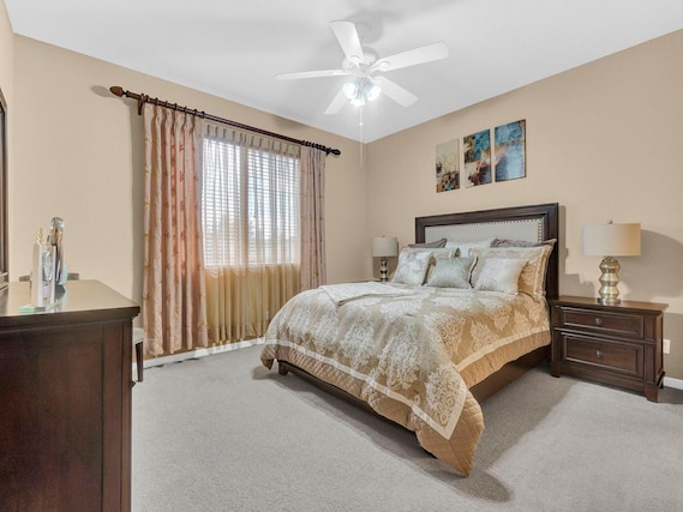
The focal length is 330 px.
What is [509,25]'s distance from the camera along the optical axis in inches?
102

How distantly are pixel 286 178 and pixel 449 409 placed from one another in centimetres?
330

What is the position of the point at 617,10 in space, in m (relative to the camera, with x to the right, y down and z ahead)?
(2.00, -1.79, 2.46)

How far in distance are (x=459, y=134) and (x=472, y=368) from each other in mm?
3050

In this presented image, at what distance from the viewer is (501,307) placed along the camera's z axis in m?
2.46

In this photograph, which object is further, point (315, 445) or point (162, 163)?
point (162, 163)

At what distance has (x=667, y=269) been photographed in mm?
2726

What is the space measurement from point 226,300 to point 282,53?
251cm

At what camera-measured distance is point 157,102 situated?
313cm

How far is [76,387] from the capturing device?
0.87 m

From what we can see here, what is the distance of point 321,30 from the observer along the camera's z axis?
2.59 meters

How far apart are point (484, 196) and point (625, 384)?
2.19 metres

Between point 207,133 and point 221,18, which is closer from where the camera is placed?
point 221,18

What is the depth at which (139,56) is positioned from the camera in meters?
2.94

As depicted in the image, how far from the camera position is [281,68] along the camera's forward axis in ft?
10.4

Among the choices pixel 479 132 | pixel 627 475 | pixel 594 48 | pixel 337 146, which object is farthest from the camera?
pixel 337 146

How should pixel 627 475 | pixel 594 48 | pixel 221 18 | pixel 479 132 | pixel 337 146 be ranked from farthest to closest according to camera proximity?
1. pixel 337 146
2. pixel 479 132
3. pixel 594 48
4. pixel 221 18
5. pixel 627 475

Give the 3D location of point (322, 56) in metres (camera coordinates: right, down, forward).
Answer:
(-0.17, -1.76, 2.96)

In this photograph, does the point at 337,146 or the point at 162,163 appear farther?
the point at 337,146

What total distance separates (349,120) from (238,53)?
1789mm

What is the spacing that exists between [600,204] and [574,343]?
4.26 ft

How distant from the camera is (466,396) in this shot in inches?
65.7

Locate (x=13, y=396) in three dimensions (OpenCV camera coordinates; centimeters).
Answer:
(-80, 34, 80)
